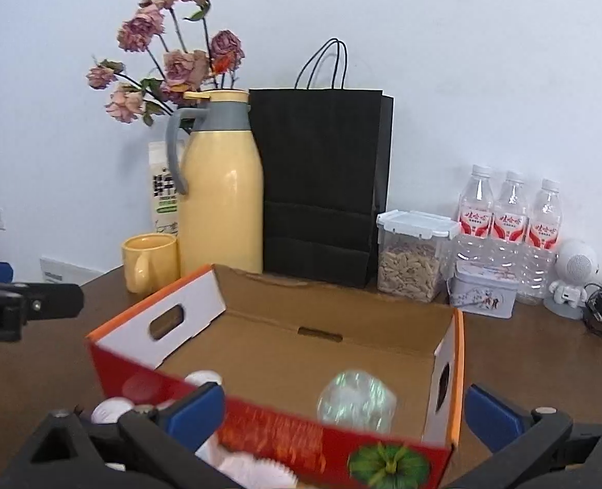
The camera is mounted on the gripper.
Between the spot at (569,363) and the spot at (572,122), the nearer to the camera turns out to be the spot at (569,363).
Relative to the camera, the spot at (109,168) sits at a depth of 96.5 cm.
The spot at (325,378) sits 38.9 cm from the camera.
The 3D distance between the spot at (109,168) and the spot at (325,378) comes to 88.3 cm.
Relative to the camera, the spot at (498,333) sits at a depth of 49.0 cm.
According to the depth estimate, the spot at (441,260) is 57.0 cm from the camera.
